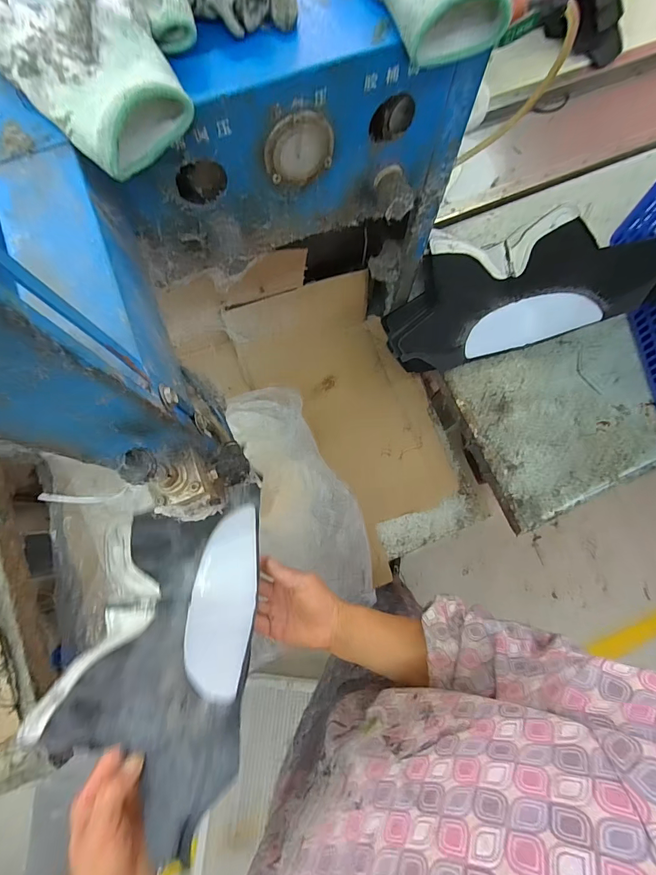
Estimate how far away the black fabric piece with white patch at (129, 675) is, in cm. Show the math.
Edges: (254, 485), (156, 865)
True span ≈ 38.8 cm
Span in pixels = √((254 - 156)² + (865 - 485)²) = 392 px
Focal length ≈ 390 px
Distance = focal length × true span / span in pixels = 390 × 38.8 / 392 = 38.6 cm
